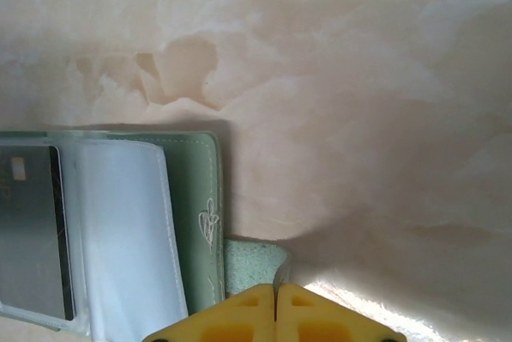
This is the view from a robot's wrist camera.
left or right of the jaws: the thin credit card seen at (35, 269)
left
Should the TCP slide left or right to align with the card holder seen at (129, 293)?
left
The thin credit card: how far in front of the fingers, along the direction the hand points?
6.3 cm
Looking down the gripper's axis, how far ahead of the tips is the card holder seen at (129, 293)?
3.8 cm
